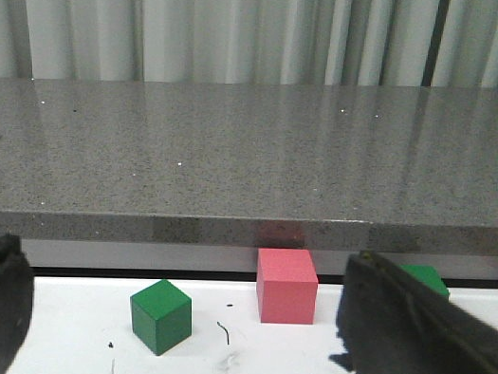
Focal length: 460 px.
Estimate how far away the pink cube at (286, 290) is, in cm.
51.6
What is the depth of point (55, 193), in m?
0.612
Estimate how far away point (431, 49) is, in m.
1.117
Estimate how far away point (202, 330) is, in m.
0.521
